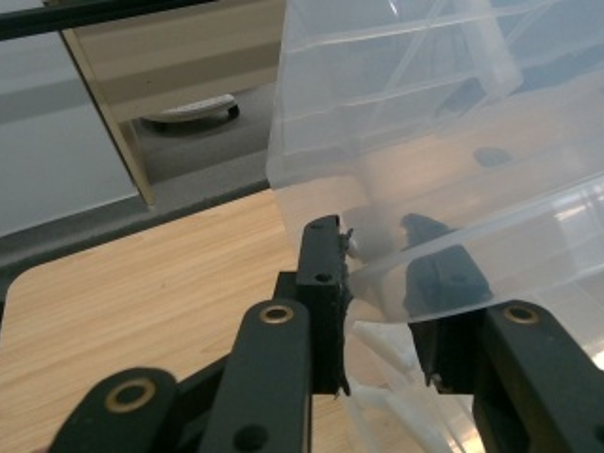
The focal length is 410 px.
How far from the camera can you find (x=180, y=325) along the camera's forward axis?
36.4cm

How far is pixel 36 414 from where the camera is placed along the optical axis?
319 mm

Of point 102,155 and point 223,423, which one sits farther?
point 102,155

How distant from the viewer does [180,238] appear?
448mm

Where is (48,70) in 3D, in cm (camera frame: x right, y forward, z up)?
(-68.1, 113.9, 42.0)

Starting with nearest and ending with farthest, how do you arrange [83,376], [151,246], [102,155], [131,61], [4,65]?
[83,376], [151,246], [4,65], [131,61], [102,155]

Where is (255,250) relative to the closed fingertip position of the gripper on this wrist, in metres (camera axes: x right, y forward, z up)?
(-0.065, 0.311, -0.018)

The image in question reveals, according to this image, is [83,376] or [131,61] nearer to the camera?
[83,376]

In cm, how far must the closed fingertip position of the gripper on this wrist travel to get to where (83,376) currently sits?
31.9

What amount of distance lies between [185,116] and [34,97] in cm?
73.5

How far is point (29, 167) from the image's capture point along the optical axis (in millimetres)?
1267

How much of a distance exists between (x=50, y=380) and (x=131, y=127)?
1.590 metres

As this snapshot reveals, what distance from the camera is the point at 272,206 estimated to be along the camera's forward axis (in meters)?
0.471

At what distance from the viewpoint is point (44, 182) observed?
1.309m

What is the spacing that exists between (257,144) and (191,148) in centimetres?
28.7

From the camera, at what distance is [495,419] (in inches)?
2.64

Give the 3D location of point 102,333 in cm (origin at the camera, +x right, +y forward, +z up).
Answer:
(-17.3, 36.7, -9.3)

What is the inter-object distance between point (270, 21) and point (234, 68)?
0.188 m

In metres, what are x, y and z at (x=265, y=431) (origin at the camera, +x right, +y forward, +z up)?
(-0.004, 0.049, -0.024)

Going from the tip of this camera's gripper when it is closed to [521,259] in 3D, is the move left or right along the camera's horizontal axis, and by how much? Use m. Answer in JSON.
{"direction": "right", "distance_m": 0.020}

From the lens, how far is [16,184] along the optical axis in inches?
50.41

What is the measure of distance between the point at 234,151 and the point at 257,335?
1699mm

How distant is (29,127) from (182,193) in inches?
19.54

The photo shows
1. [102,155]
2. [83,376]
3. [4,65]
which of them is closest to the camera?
[83,376]

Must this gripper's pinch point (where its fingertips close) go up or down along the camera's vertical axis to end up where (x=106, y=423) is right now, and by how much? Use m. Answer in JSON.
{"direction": "down", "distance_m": 0.019}

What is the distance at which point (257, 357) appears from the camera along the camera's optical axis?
0.202 feet

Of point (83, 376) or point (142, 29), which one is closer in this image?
point (83, 376)
